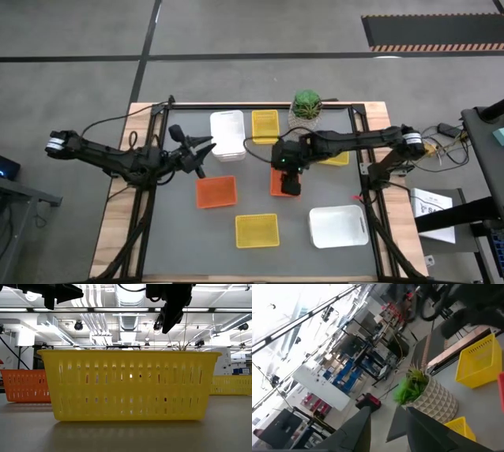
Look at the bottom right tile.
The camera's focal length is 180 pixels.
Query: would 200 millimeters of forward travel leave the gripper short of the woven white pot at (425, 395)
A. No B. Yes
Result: B. Yes
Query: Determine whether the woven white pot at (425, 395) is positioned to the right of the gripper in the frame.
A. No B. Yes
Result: B. Yes
